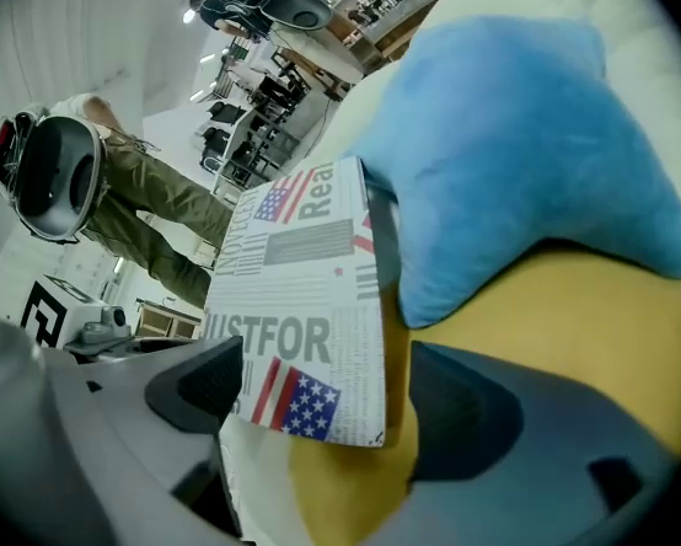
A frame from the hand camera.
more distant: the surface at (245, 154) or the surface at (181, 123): the surface at (181, 123)
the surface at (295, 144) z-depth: 2.02 m
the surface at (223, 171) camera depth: 2.31 m
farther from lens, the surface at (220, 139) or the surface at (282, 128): the surface at (220, 139)
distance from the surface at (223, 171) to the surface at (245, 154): 0.47 m
